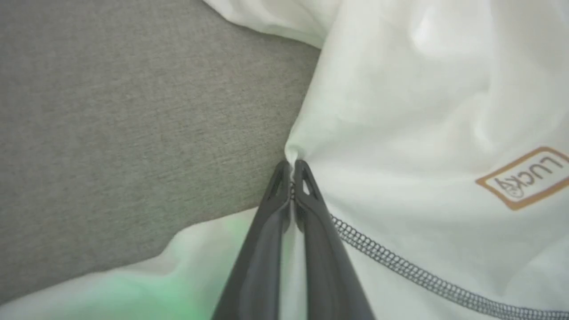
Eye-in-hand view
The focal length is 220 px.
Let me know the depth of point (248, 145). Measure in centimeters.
11.0 cm.
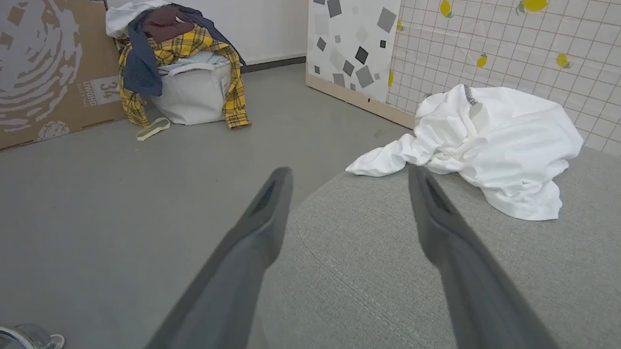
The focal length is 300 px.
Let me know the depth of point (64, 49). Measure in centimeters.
107.7 cm.
